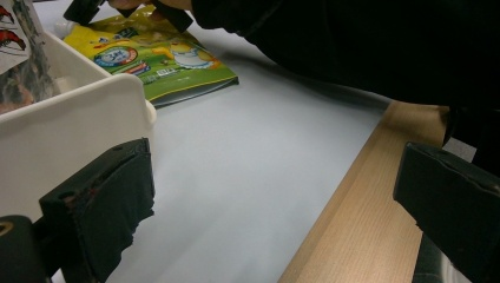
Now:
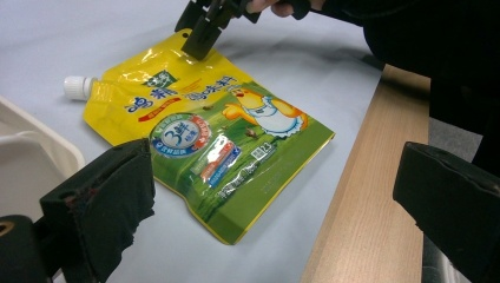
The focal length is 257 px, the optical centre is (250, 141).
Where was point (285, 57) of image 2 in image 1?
hidden
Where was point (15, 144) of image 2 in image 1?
[131, 81]
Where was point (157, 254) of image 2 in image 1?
[195, 197]
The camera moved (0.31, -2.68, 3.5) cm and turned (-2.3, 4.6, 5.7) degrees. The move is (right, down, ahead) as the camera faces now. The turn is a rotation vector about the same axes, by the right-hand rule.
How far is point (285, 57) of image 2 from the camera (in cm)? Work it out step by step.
Match in image 1: hidden, so can't triangulate
Estimated depth ~ 34.3 cm
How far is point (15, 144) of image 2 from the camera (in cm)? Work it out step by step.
Match in image 1: (131, 81)
Lens distortion: small
Without the rotation = (131, 81) rotated by (2.3, -4.6, -5.7) degrees = (97, 81)
Parallax in x = 97 - 15 = 82 px
Pixels from centre = 97 - 250 = -153 px
Depth = (focal length * move right - pixels from centre * move ahead) / parallax = (257 * 0.31 - (-153) * 3.5) / 82 = (79.67 - (-535.5)) / 82 = 615.17 / 82 = 7.5 cm
